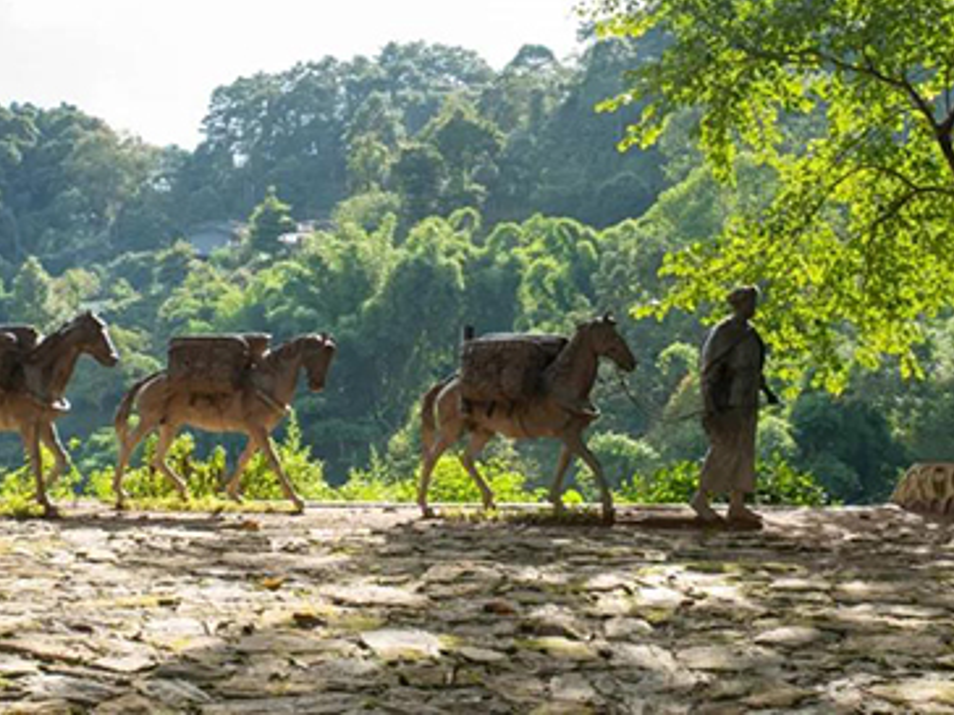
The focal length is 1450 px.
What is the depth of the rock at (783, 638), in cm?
680.1
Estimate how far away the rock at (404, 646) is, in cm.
646.9
